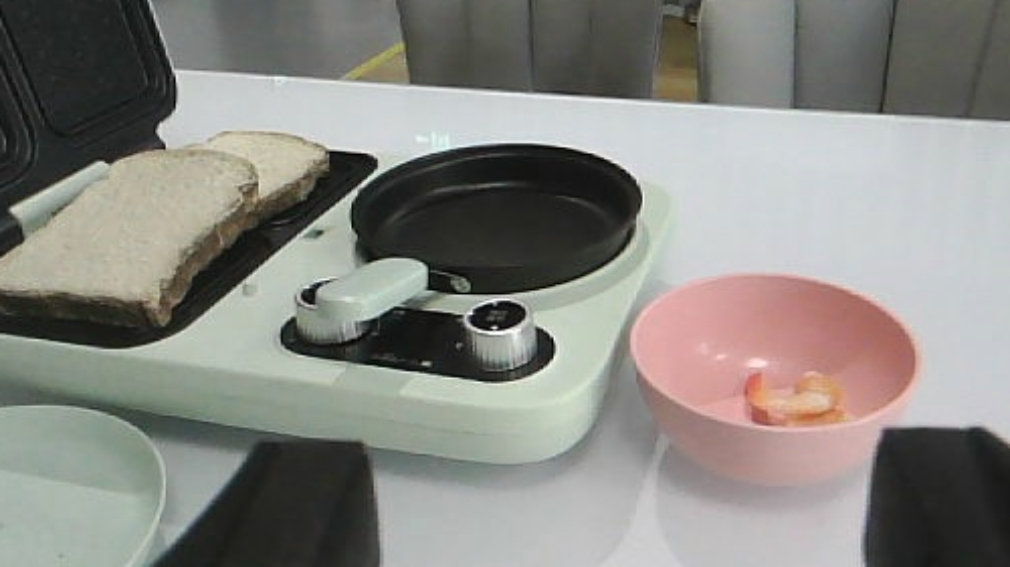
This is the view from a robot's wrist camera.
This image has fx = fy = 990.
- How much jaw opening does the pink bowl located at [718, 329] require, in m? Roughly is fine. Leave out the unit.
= 0.12
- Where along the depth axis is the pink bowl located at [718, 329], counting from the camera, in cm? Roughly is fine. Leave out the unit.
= 51
